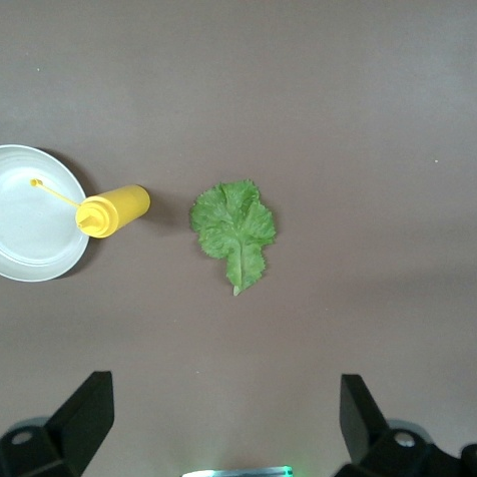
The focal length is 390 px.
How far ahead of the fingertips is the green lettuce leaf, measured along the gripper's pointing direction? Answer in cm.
40.4
